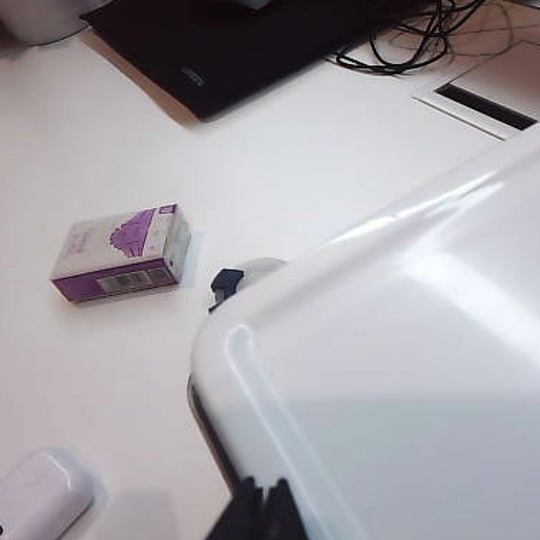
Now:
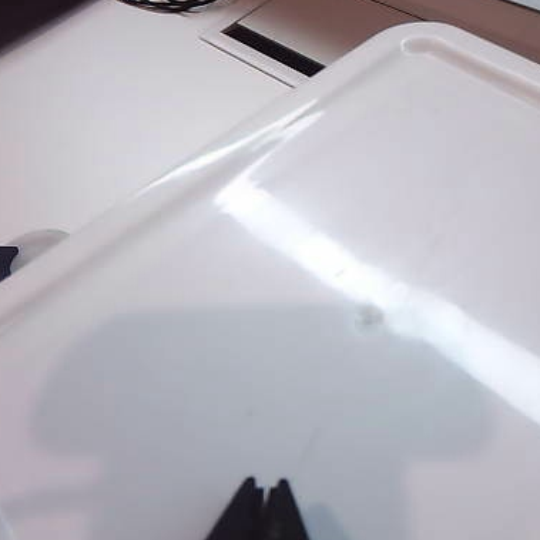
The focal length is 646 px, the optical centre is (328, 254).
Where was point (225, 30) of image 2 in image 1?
[438, 90]
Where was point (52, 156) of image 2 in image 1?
[273, 195]
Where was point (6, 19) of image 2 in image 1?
[240, 78]
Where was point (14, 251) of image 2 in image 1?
[240, 274]
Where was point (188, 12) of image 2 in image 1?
[402, 74]
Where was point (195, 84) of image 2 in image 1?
[408, 137]
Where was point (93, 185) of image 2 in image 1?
[310, 223]
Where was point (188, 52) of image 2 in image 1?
[401, 108]
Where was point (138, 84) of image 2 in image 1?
[354, 136]
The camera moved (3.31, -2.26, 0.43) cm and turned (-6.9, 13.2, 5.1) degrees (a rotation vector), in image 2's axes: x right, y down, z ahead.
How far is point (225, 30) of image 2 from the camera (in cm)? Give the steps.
Same point in image 1: (438, 90)
Lens distortion: small
With the camera's turn undone = (438, 90) rotated by (6.9, -13.2, -5.1) degrees = (270, 3)
Disparity in x = 270 - 225 = 45 px
Pixels from centre = 270 - 328 = -58 px
Depth = (focal length * move right - pixels from centre * move ahead) / disparity = (646 * 3.31 - (-58) * 0.43) / 45 = (2138.26 - (-24.94)) / 45 = 2163.2 / 45 = 48.1 cm
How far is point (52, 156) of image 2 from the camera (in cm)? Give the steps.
Same point in image 1: (273, 195)
Lens distortion: small
With the camera's turn undone = (273, 195) rotated by (6.9, -13.2, -5.1) degrees = (106, 123)
Disparity in x = 106 - 52 = 54 px
Pixels from centre = 106 - 328 = -222 px
Depth = (focal length * move right - pixels from centre * move ahead) / disparity = (646 * 3.31 - (-222) * 0.43) / 54 = (2138.26 - (-95.46)) / 54 = 2233.72 / 54 = 41.4 cm
